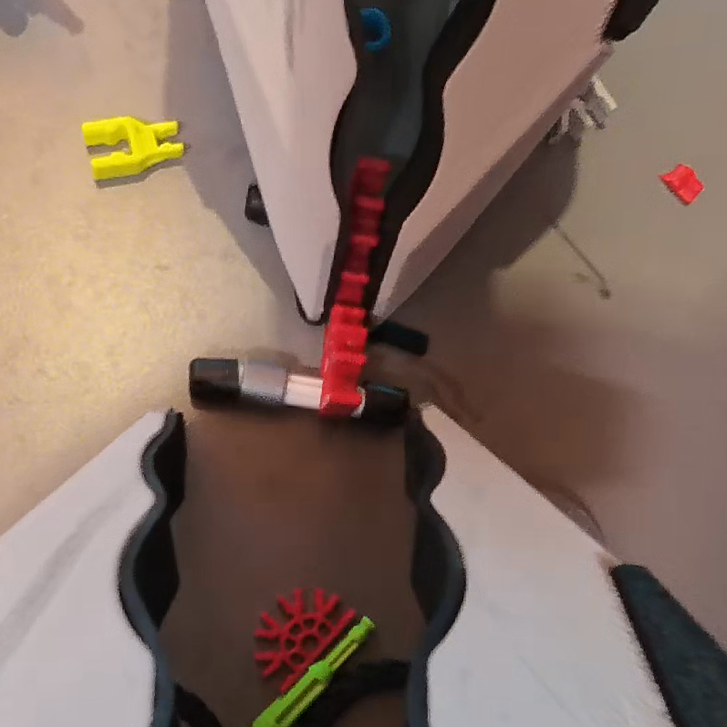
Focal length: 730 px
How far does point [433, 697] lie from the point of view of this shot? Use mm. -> 71mm
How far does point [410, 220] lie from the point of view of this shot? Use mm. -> 139mm
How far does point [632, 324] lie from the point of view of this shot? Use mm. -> 185mm
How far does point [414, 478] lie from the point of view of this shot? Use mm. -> 128mm
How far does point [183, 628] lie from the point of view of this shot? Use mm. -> 142mm
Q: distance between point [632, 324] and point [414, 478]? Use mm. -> 83mm
